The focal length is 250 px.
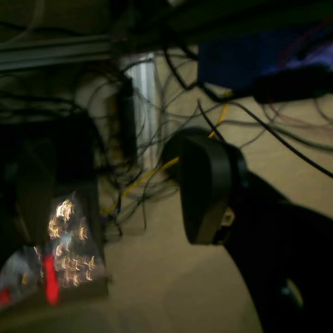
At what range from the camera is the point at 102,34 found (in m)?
0.432

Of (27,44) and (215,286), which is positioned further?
(215,286)

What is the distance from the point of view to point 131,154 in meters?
0.491

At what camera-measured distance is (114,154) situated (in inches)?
19.76

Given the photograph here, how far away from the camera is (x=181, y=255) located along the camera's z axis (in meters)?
0.568

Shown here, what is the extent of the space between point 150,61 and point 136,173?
8.34 inches

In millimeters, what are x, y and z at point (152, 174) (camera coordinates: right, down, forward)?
(-29, 17, 501)

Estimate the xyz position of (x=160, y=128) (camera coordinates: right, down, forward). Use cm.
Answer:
(-1.4, -7.4, 49.8)

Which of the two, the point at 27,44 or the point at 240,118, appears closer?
the point at 27,44

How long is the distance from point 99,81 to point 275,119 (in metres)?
0.388

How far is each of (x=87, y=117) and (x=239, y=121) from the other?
1.054 ft

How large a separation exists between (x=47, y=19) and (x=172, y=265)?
547 mm

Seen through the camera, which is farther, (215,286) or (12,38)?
(215,286)

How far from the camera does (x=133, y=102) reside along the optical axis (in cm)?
46.9

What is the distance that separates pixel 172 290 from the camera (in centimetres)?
58.9

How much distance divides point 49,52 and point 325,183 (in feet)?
2.229

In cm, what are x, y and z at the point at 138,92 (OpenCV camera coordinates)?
(-5.4, -13.9, 47.0)

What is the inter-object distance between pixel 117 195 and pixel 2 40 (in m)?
0.351

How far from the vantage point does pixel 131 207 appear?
508 millimetres

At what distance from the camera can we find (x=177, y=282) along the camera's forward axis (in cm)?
58.6

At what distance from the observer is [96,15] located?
426 mm
